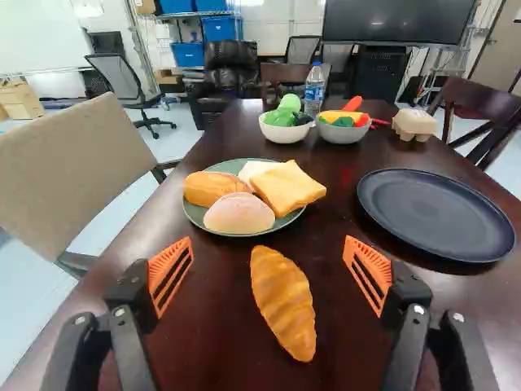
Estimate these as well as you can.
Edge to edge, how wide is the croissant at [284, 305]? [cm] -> 6.2 centimeters
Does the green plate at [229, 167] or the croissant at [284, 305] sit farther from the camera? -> the green plate
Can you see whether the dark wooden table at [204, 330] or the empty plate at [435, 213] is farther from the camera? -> the empty plate
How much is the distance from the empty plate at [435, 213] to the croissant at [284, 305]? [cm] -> 35.3 centimeters
